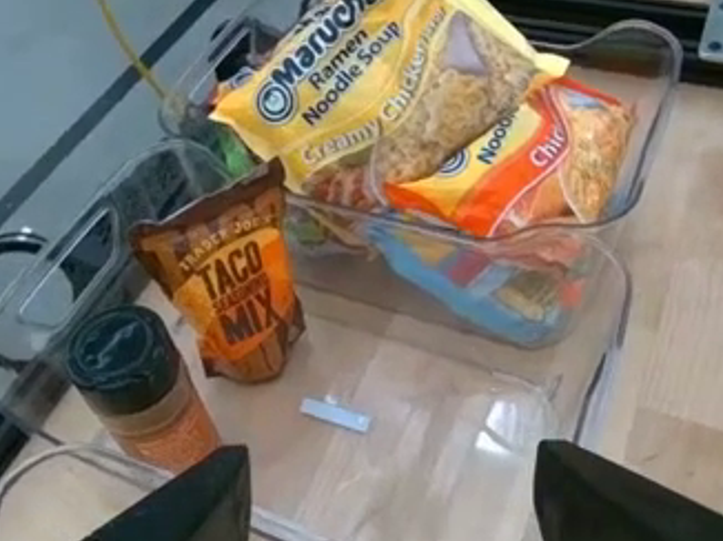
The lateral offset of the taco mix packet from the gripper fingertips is 53 mm left.
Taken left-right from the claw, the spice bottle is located 86 mm left.
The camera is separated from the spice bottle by 290 mm.
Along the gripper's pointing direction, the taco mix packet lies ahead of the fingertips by 242 mm.
